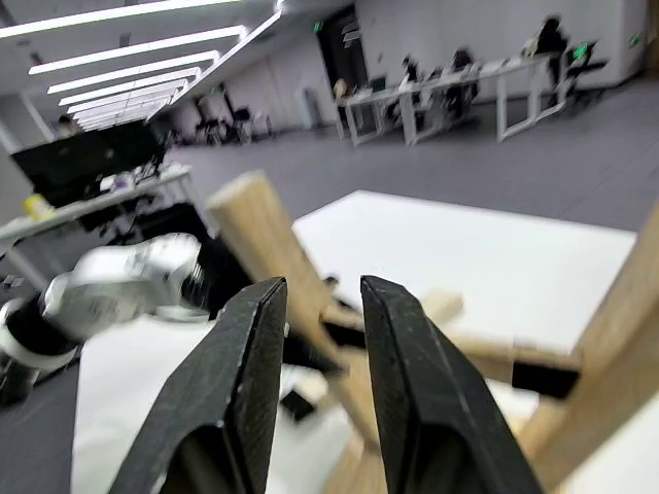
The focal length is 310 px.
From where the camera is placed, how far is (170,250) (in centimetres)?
27.5

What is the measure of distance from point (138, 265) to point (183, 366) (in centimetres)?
25.3

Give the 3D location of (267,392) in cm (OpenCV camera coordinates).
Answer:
(-1.4, 2.9, 7.1)

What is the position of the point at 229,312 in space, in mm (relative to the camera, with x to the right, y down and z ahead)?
(-23, 11, 74)

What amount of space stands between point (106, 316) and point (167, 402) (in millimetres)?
282

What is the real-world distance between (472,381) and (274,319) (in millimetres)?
47

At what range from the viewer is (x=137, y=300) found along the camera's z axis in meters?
0.278

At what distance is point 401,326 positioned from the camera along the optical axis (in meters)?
0.068

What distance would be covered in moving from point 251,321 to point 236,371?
0.043ft

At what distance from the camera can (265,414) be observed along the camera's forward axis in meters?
0.069

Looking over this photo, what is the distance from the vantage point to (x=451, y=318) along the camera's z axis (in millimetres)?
370

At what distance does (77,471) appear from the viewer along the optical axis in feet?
1.128

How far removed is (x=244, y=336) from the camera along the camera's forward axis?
6.6 cm

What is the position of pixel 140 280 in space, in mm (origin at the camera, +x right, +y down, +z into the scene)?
(-160, 12, 270)

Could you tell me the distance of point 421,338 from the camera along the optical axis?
0.215ft

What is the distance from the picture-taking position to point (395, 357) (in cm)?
6.3
